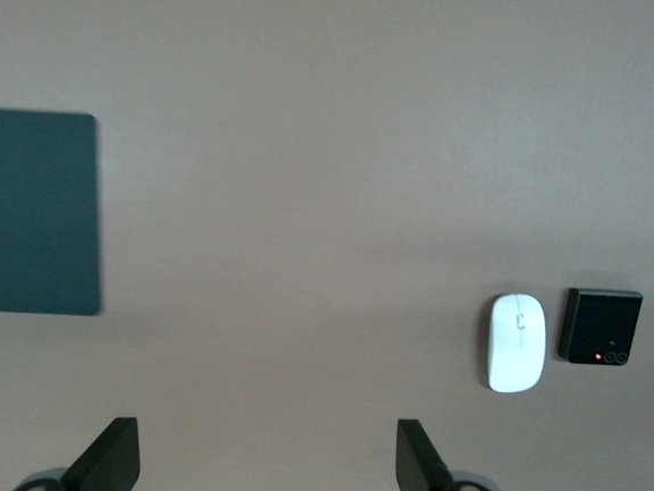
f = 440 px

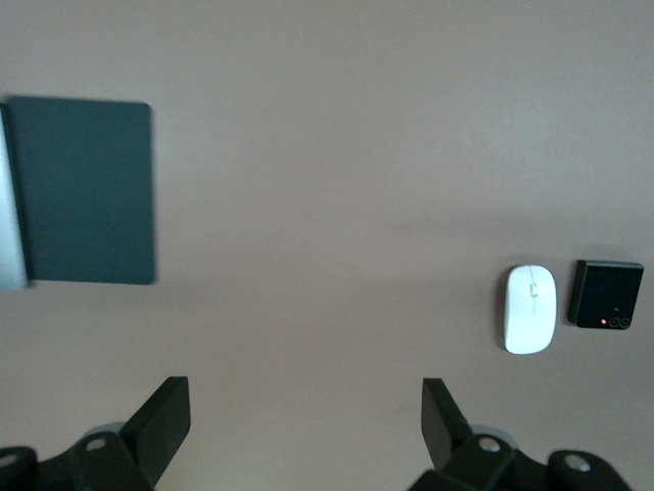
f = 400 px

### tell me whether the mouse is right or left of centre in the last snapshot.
right

